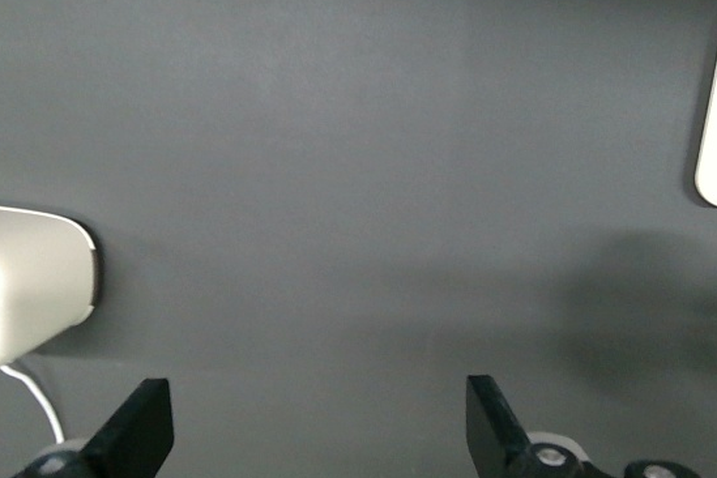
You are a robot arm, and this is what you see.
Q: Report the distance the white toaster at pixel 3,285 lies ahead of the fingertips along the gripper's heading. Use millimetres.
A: Roughly 284 millimetres ahead of the tips.
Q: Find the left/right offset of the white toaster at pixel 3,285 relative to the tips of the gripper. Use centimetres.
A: Estimate: 30.4 centimetres left.
